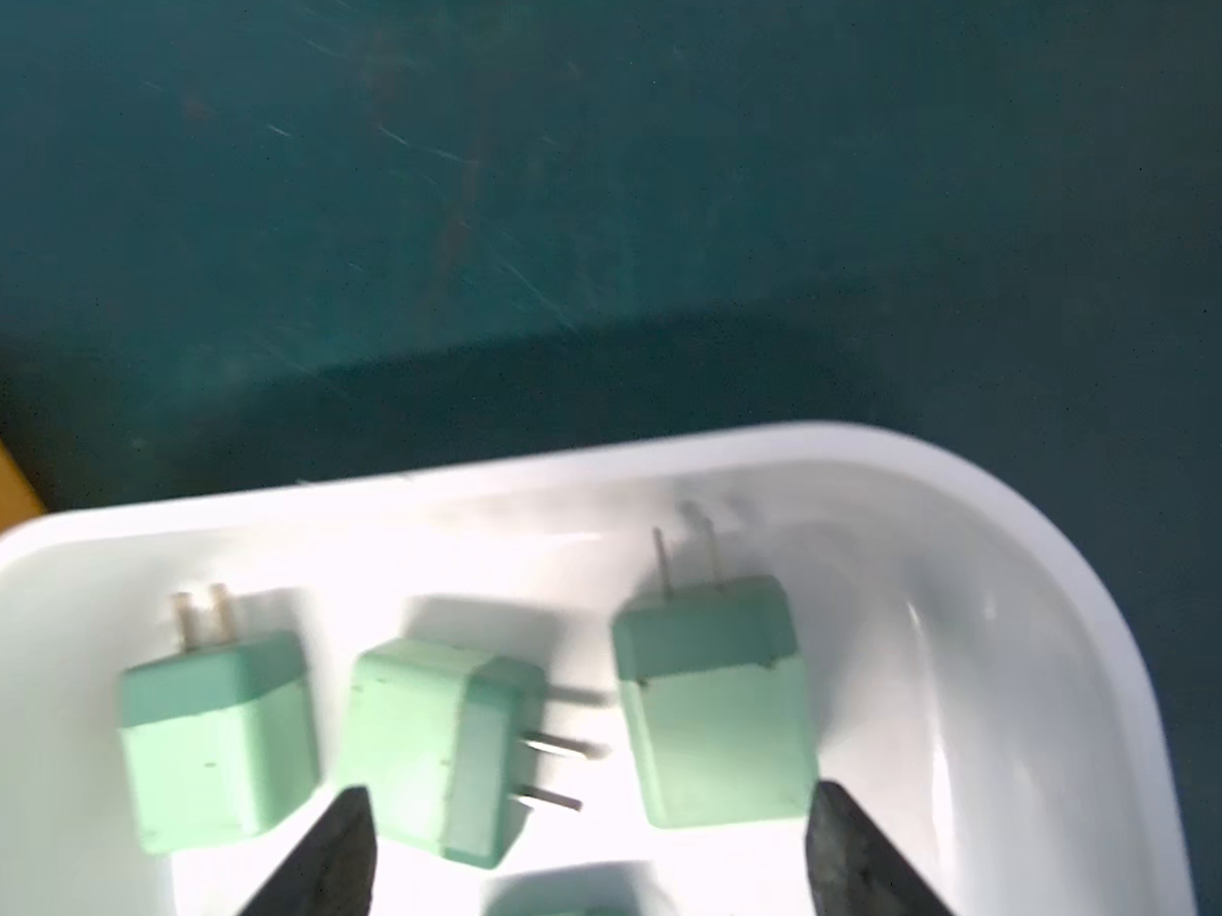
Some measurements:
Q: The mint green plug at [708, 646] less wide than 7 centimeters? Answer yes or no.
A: yes
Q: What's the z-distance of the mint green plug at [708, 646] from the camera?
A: 0.153 meters
